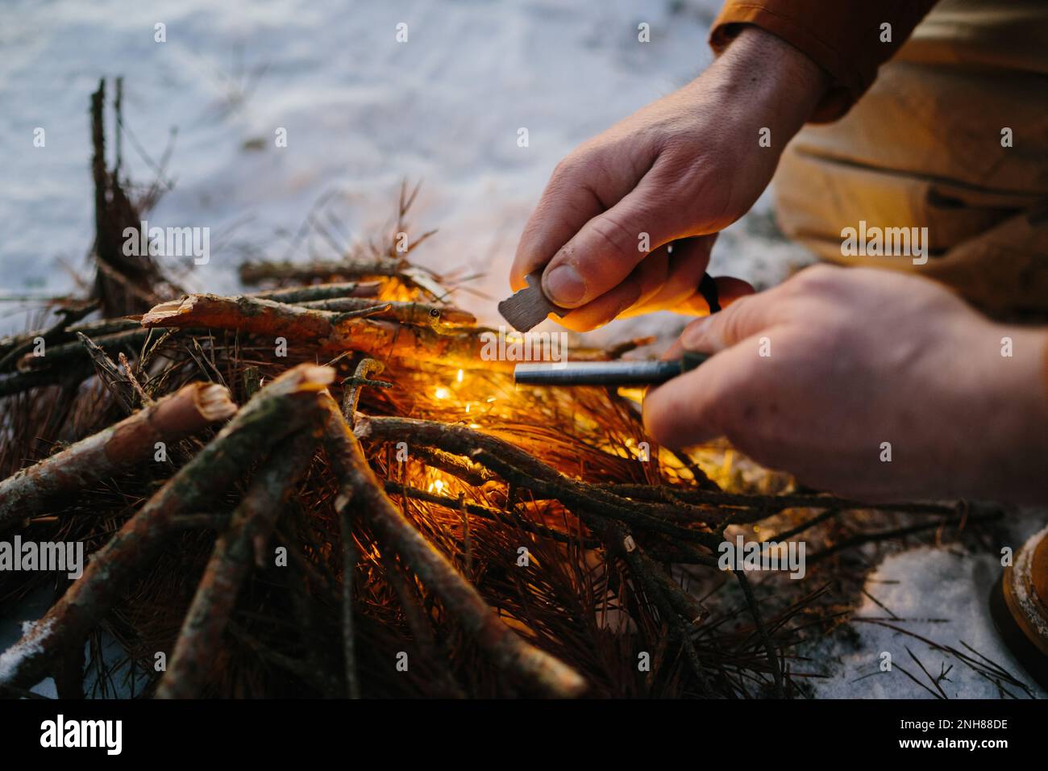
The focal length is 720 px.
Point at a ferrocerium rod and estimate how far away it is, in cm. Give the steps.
Pixel: (606, 372)
Edge pixels: (513, 377), (709, 356)
Span in the image = sqrt((709 - 513)^2 + (377 - 356)^2) = 197 px
Real span ≈ 8.5 cm
Depth = focal length * real span / span in the image = 720 * 8.5 / 197 = 31.1 cm
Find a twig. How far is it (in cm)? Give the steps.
Pixel: (440, 569)
Edge pixels: (325, 433), (558, 696)
Span in the image = sqrt((558 - 325)^2 + (696 - 433)^2) = 351 px
Real span ≈ 12.3 cm
Depth = focal length * real span / span in the image = 720 * 12.3 / 351 = 25.2 cm
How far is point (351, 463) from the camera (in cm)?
26.8
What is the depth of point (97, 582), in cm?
25.7
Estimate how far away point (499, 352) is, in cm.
37.3
